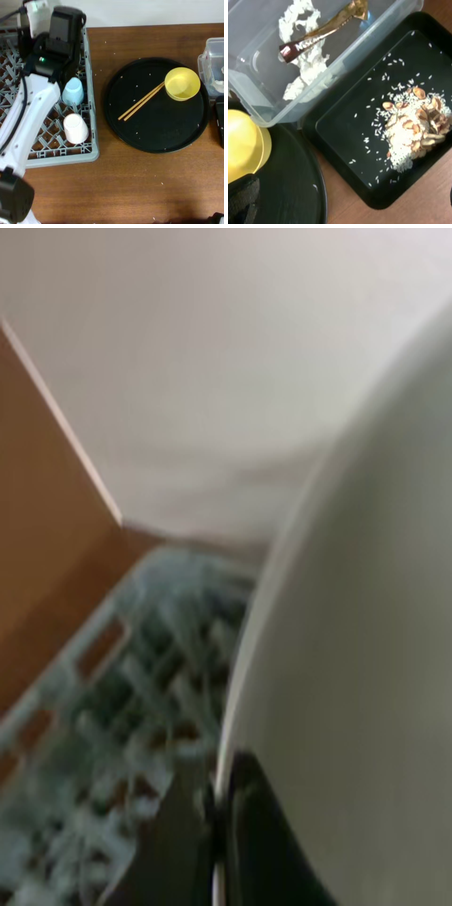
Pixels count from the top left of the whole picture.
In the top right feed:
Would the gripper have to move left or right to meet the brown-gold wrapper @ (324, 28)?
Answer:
left
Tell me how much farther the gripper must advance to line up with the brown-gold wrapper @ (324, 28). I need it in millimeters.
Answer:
298 millimeters
